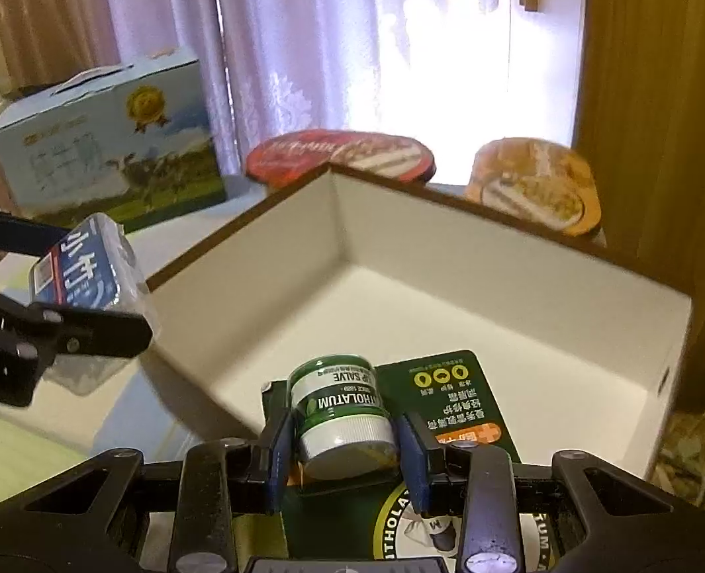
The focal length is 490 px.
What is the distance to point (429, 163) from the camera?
0.494m

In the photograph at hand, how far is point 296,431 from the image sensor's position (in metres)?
0.137

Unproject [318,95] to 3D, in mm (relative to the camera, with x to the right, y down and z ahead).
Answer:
(-101, -584, 1439)

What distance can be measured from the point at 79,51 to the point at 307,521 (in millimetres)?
1823

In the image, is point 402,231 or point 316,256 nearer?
point 402,231

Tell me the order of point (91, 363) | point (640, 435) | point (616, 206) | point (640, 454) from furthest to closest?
1. point (616, 206)
2. point (640, 435)
3. point (640, 454)
4. point (91, 363)

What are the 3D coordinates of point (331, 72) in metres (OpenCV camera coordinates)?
(-0.061, -0.639, 1.386)

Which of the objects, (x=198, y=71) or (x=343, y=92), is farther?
(x=343, y=92)

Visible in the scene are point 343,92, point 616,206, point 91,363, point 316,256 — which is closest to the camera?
point 91,363

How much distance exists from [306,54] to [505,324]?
3.974 ft

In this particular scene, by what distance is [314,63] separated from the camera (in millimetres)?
1380

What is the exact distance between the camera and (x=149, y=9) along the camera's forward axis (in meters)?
1.292

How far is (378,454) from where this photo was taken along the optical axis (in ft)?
0.435

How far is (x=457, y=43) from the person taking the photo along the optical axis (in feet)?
4.006

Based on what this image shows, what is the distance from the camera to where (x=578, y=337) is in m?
0.382

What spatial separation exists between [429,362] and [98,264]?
14.8 cm

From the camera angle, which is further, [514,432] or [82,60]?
[82,60]

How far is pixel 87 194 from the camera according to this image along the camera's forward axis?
555 millimetres

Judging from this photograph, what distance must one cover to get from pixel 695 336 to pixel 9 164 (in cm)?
104.8

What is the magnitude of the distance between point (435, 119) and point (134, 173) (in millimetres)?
1026

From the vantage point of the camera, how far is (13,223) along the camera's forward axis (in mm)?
209

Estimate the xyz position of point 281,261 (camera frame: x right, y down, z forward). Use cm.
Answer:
(-6.5, -2.4, 45.4)

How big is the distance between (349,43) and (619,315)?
1.214 metres
